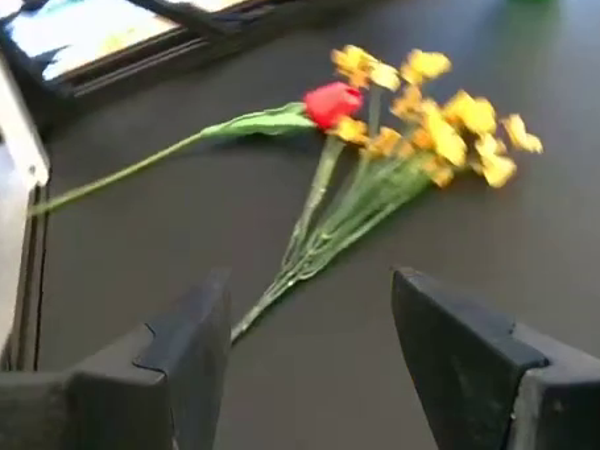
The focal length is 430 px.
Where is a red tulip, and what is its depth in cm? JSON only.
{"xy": [334, 100], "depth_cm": 34.7}
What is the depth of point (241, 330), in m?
0.270
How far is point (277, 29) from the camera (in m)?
0.508
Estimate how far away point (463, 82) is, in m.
0.373
